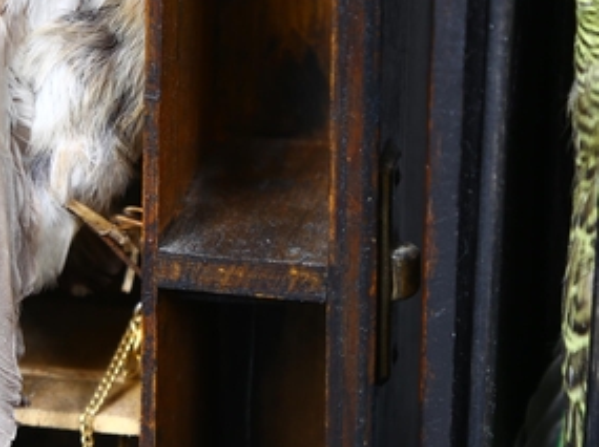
The z-distance from the camera to the wooden shelf located at <253, 223> is 39.4 centimeters.
The z-distance from the camera to the brass latch is 38.5 centimeters.
The z-distance from the camera to the spot at pixel <59, 108> is 41.5 centimeters.
The z-distance from the camera to the spot at pixel <310, 166> is 42.4 centimeters.
The z-distance from the camera to the spot at pixel <291, 118> is 43.8 centimeters.
The z-distance from the camera to the spot at pixel <494, 93> is 36.4 centimeters.
